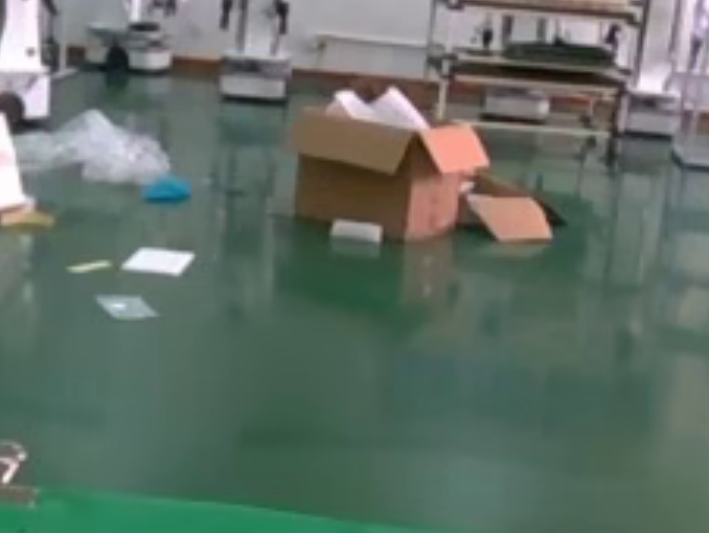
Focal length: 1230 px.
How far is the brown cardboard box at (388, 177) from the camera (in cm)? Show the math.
True span: about 57.7 cm
Edge pixels: (298, 168), (461, 186)
Apparent span = sqrt((461 - 298)^2 + (186 - 168)^2) = 164 px
Distance = focal length * true span / apparent span = 1230 * 57.7 / 164 = 432.8 cm
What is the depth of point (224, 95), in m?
7.038
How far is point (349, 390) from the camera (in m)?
3.255
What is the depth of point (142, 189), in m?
4.845
